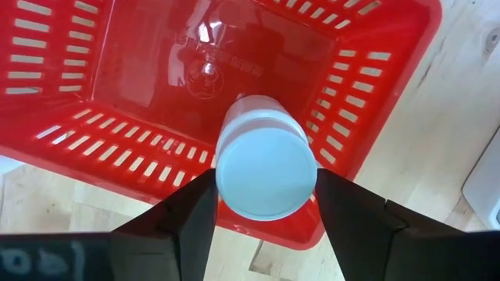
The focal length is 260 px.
### How far off are the gripper fingertips from the red basket near <129, 71> in centimeters?
10.6

